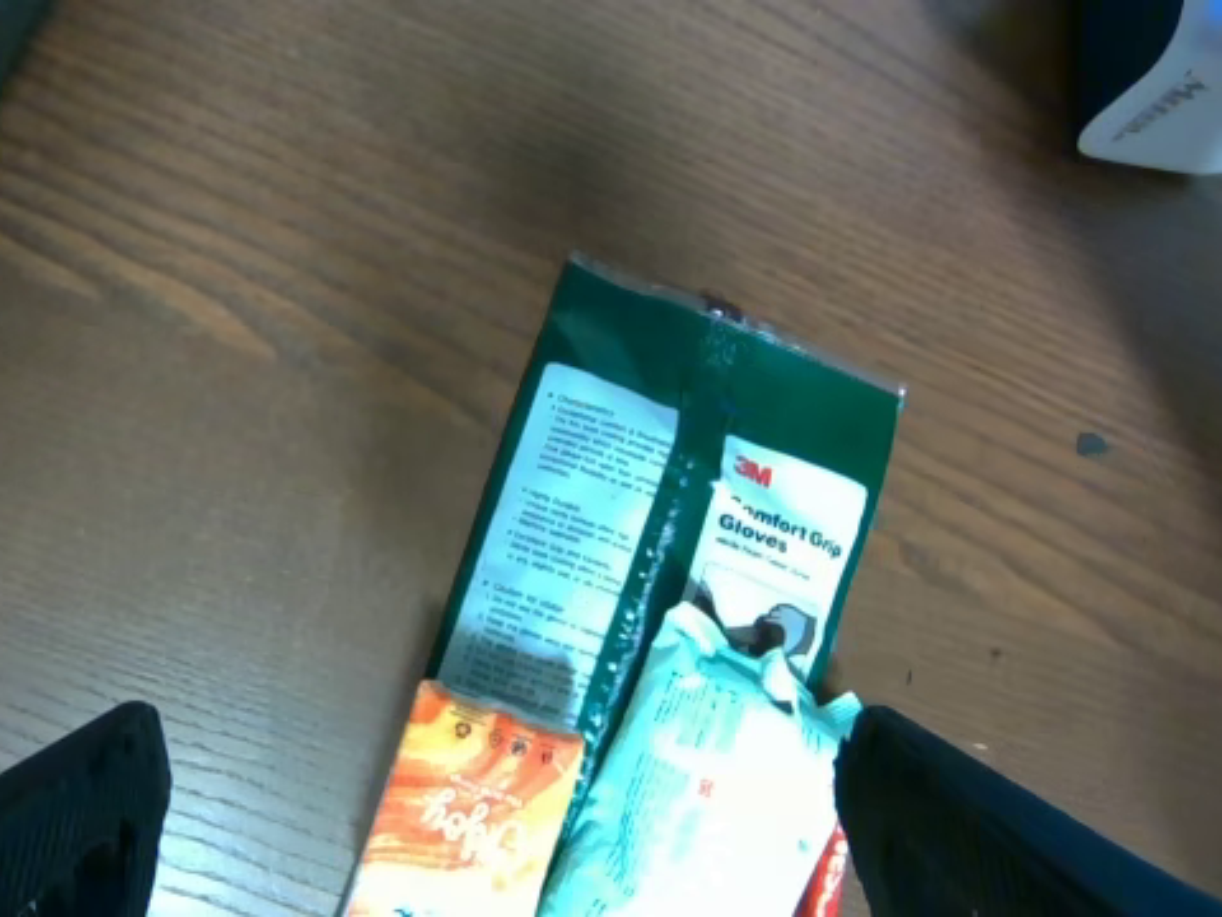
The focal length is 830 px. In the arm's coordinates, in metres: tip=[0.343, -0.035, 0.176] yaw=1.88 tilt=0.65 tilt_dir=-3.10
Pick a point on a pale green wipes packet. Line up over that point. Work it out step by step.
Pale green wipes packet: at (703, 829)
Going straight down, the gripper lands at: (384, 652)
Offset right in the image ≈ 0.092 m
Offset up in the image ≈ -0.049 m
Image right, in the arm's axes = (cos(yaw), sin(yaw)) = (cos(1.88), sin(1.88)) = (-0.304, 0.953)
Image up, in the arm's axes = (-sin(yaw), cos(yaw)) = (-0.953, -0.304)
Move = offset right × image right + offset up × image up = 0.092 × (-0.304, 0.953) + (-0.049) × (-0.953, -0.304) = (0.019, 0.103) m
Goal = tip + move = (0.343, -0.035) + (0.019, 0.103) = (0.362, 0.068) m
Length of the move = √(0.019² + 0.103²) = 0.105 m
Lined up before moving (within 0.02 m)? 0.105 ≥ 0.02, so no
